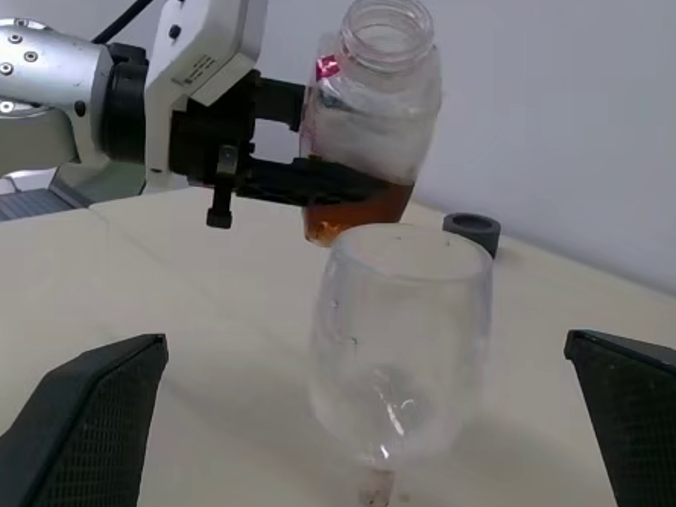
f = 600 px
In the actual world, point 365,59 is how far from the bottle seen at 368,120? Measure in cm. Answer in JSON.
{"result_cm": 2.6}

Distance of point 286,88 from the lens? Measure in cm. Answer in JSON.
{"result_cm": 28.3}

Tell me by how much point 221,422 is farther from the camera than the bottle seen at 368,120. Measure in cm. Answer in JSON.
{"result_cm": 9.9}

camera to point 404,148 distance pls
Measure in cm. Answer in JSON.
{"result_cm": 27.6}

Depth-wise, which is further back, point 365,59 or point 93,377? Answer in JSON.
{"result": "point 365,59"}

So how far is point 93,377 from point 404,148? Measure in cm. Answer in JSON.
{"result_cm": 22.1}

